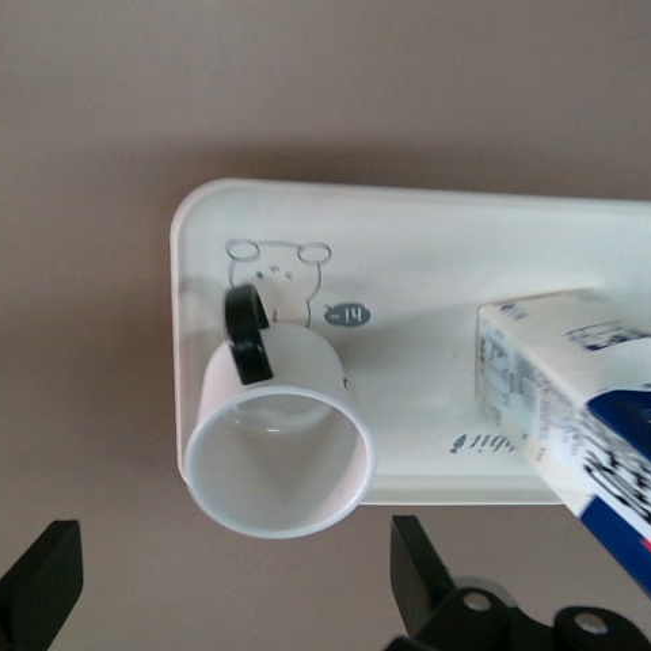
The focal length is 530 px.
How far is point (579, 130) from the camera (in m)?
0.28
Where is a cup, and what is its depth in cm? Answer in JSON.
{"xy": [278, 429], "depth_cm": 35.5}
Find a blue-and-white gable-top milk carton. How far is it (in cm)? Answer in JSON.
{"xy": [615, 421], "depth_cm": 21.7}
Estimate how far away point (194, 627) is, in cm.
43.9
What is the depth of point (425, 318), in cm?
32.4
